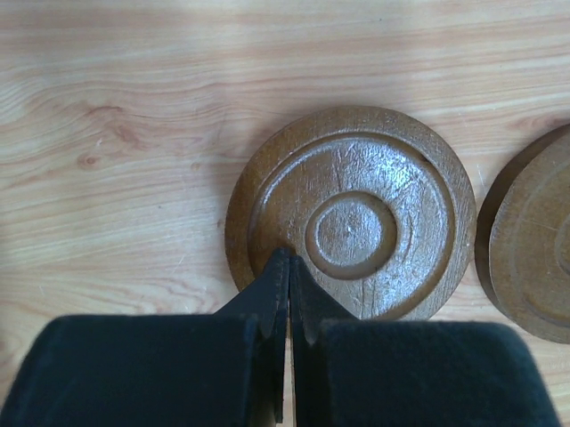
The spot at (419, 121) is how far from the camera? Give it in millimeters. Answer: 149
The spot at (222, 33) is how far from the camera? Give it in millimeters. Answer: 135
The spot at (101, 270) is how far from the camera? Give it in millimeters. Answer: 155
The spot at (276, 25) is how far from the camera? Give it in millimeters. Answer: 136
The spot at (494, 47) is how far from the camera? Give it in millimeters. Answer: 144
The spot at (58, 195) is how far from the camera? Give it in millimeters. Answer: 146
